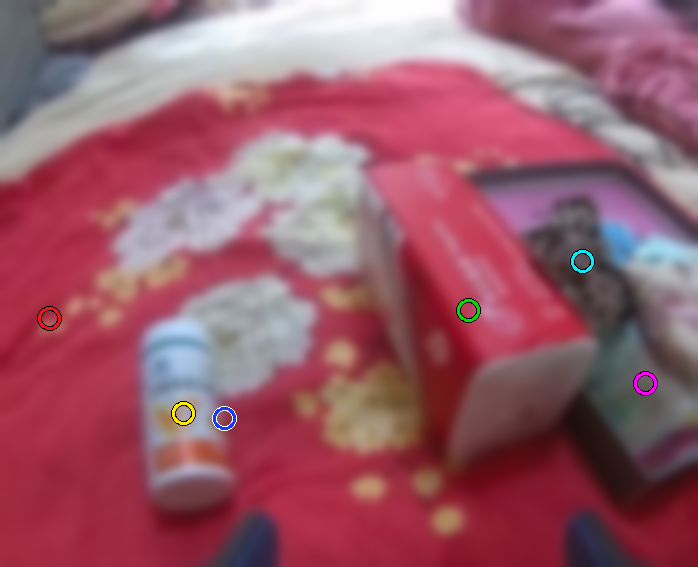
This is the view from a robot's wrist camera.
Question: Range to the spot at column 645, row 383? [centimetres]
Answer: 21.1

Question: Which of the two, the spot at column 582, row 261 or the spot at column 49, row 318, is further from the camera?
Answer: spot at column 49, row 318

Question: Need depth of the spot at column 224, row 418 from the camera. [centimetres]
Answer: 27.6

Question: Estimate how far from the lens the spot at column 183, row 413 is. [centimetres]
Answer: 23.6

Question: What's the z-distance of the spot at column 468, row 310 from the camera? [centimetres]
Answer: 21.3

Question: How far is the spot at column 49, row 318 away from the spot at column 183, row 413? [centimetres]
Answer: 23.1

